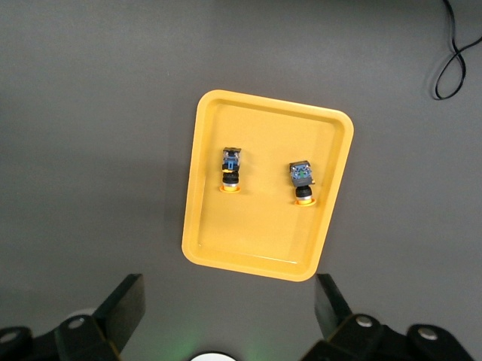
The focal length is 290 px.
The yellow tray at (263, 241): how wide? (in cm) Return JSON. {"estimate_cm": 26}
